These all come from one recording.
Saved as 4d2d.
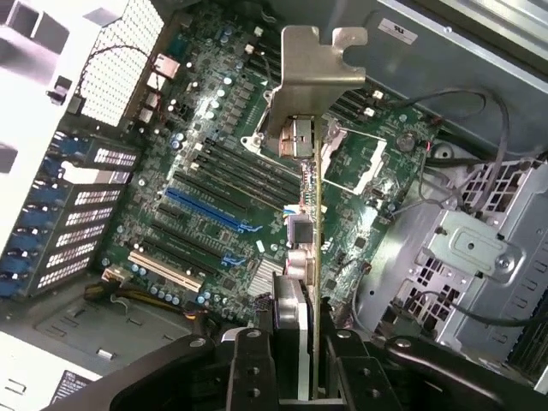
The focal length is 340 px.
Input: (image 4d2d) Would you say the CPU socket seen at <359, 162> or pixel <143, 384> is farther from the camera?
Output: the CPU socket seen at <359, 162>
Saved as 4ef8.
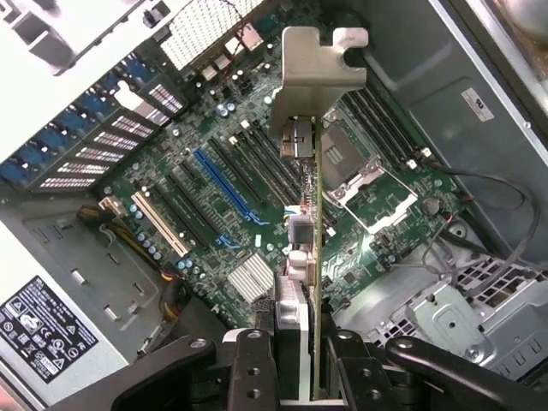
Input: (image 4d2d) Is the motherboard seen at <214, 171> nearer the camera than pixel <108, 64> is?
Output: no
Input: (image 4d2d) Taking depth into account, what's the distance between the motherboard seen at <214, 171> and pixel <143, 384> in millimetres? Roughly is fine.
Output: around 306 millimeters
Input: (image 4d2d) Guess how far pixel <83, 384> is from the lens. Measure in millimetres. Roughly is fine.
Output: around 244 millimeters
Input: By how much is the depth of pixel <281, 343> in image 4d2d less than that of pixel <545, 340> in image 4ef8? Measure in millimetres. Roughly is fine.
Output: 200 millimeters
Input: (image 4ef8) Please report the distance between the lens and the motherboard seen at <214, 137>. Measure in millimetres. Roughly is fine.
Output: around 370 millimeters
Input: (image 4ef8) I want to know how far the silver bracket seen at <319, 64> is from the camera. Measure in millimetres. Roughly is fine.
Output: around 97 millimeters
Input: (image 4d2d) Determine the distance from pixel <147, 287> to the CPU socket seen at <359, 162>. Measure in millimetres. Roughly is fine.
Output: around 280 millimeters
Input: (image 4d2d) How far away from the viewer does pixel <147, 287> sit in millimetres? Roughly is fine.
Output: around 385 millimeters
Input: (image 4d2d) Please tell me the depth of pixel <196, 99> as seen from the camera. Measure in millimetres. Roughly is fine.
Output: around 369 millimeters
